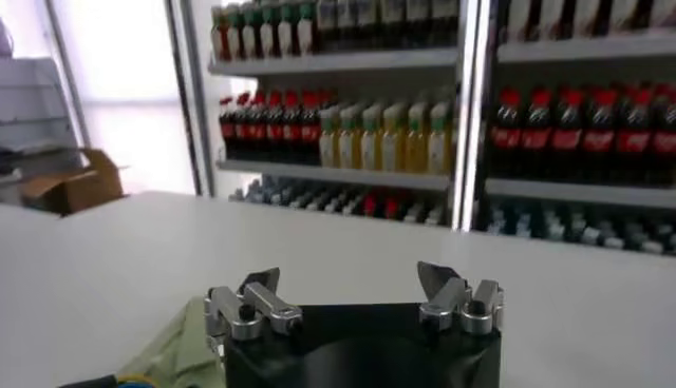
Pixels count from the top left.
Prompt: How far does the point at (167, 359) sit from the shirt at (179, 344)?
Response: Around 0.7 inches

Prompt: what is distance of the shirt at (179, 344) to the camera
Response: Around 11.5 inches

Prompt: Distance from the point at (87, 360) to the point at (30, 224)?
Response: Around 15.2 inches

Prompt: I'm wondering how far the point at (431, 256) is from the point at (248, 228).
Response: Around 9.9 inches

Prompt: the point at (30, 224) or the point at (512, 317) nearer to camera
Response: The point at (512, 317)

